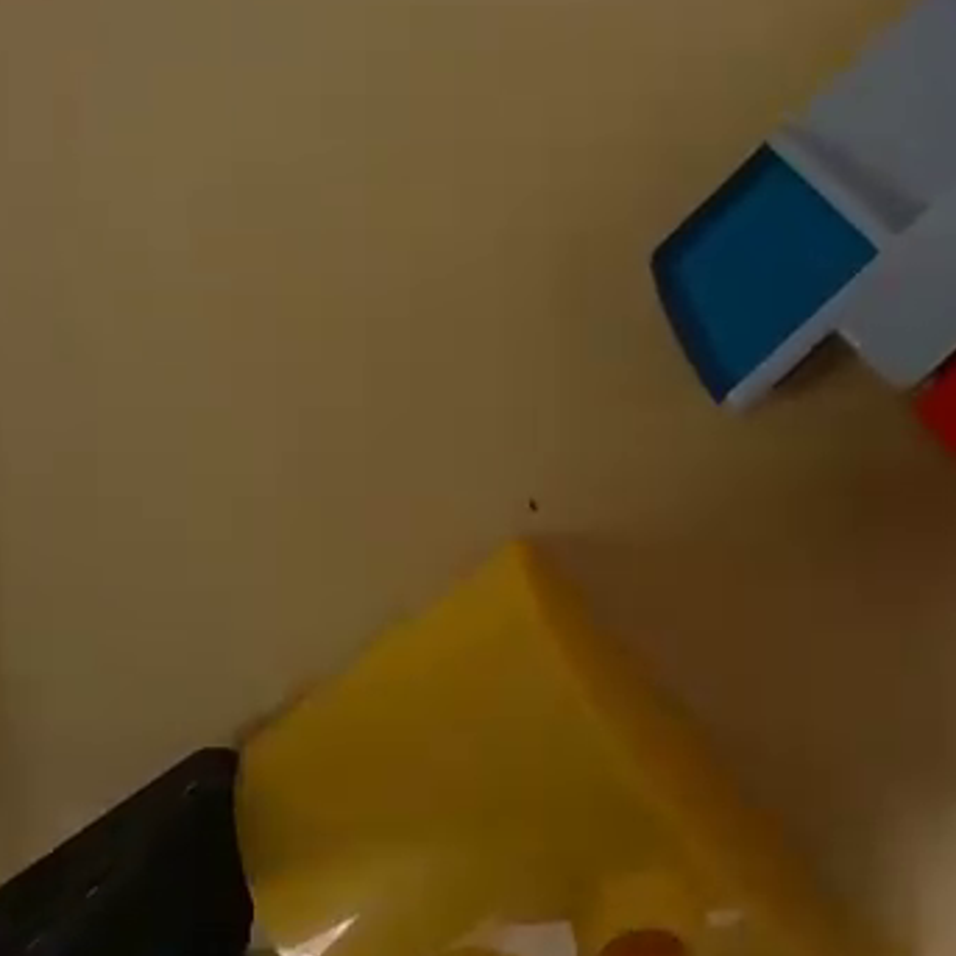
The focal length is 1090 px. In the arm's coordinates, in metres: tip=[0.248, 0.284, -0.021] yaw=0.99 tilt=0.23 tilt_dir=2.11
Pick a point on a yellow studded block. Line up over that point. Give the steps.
Yellow studded block: pixel (503, 812)
Where the gripper would land: (617, 812)
Gap right in the image ≈ -0.009 m
Gap up in the image ≈ 0.008 m
Image right, in the arm's axes = (cos(yaw), sin(yaw)) = (cos(0.99), sin(0.99)) = (0.549, 0.836)
Image up, in the arm's axes = (-sin(yaw), cos(yaw)) = (-0.836, 0.549)
Move = gap right · image right + gap up · image up = -0.009 · (0.549, 0.836) + 0.008 · (-0.836, 0.549) = (-0.012, -0.003) m
Goal = tip + move = (0.248, 0.284) + (-0.012, -0.003) = (0.236, 0.281) m
Length of the move = √((-0.012)² + (-0.003)²) = 0.012 m
Lined up before moving (within 0.02 m)? 0.012 < 0.02, so yes
